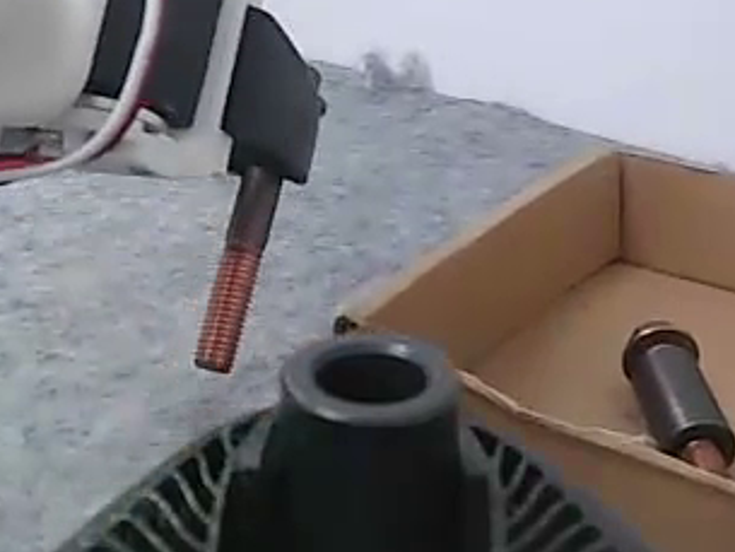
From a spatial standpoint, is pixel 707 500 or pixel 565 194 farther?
pixel 565 194

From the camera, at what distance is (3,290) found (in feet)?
1.27

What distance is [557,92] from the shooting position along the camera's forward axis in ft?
1.76

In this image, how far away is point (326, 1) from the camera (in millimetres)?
593

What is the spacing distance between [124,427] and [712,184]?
0.712ft

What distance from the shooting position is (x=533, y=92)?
0.55 m

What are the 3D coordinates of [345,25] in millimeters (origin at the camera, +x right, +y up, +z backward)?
(-12, 138, -594)

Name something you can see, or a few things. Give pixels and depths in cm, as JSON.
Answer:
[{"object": "black sleeve", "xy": [360, 514], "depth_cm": 11.1}]

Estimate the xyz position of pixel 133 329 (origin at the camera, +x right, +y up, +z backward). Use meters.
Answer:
(-0.077, -0.017, -0.366)

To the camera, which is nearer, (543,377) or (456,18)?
(543,377)

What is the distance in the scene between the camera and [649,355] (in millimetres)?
316

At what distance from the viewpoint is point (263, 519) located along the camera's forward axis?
116 millimetres

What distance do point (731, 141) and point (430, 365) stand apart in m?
0.42

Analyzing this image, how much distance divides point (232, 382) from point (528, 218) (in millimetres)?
108

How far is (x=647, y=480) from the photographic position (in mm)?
236

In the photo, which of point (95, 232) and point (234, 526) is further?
point (95, 232)

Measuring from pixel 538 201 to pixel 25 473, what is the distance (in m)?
0.18

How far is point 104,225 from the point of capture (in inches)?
17.04
